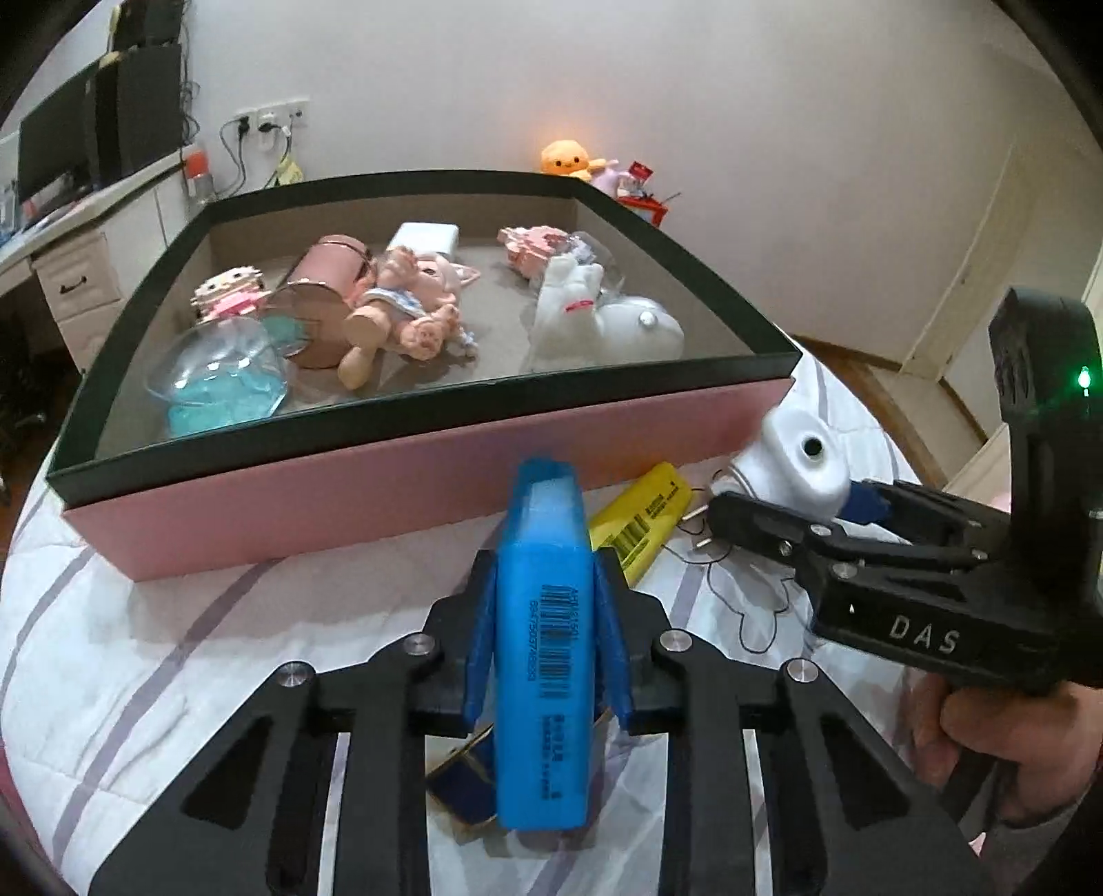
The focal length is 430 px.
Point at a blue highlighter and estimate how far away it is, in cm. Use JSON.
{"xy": [545, 662], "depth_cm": 9.3}
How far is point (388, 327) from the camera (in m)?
0.146
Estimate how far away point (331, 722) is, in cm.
6.2
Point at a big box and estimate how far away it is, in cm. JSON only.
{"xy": [428, 476], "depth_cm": 11.9}
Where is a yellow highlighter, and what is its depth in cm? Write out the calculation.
Position in the image: (642, 517)
Endpoints: (619, 494), (667, 541)
Size in the image = sqrt((667 - 619)^2 + (541 - 494)^2) = 67 px
True size: about 2.5 cm
Distance = focal length * true size / size in the image = 430 * 2.5 / 67 = 16.0 cm
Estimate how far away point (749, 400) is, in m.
0.161
